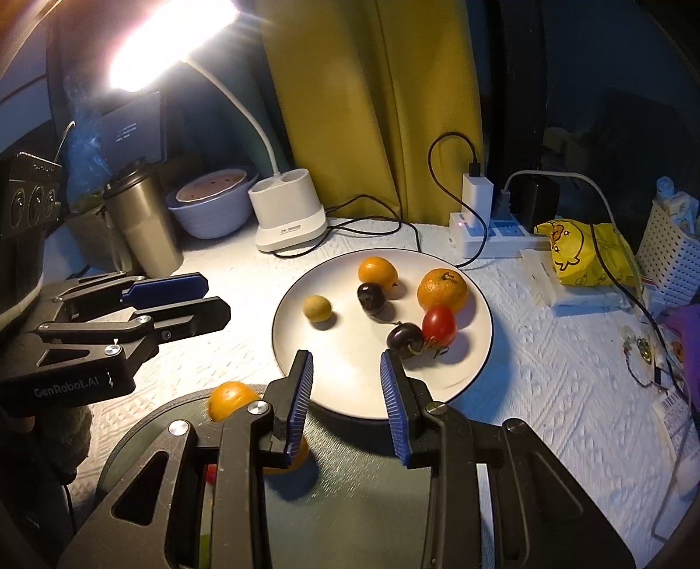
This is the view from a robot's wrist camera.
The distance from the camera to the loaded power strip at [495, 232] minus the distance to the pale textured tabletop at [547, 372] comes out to 4.4 inches.
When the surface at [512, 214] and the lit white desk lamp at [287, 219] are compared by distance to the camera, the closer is the surface at [512, 214].
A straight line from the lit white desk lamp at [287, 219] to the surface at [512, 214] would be 12.3 inches long.
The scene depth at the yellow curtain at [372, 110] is 10.2 inches.
